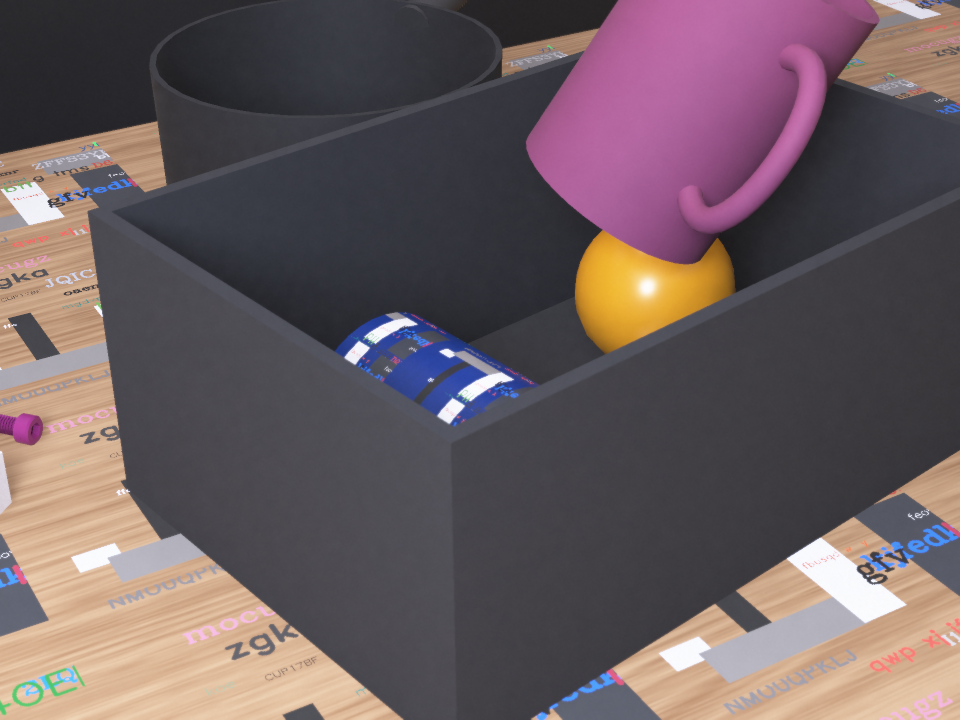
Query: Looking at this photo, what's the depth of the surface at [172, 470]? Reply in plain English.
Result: Around 59.9 cm.
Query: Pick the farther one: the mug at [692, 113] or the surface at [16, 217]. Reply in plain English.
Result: The surface at [16, 217], by depth.
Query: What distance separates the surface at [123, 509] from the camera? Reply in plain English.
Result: Around 62.8 cm.
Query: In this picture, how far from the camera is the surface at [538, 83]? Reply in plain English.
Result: Around 69.6 cm.
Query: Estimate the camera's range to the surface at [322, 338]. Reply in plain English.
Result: That's 66.9 cm.
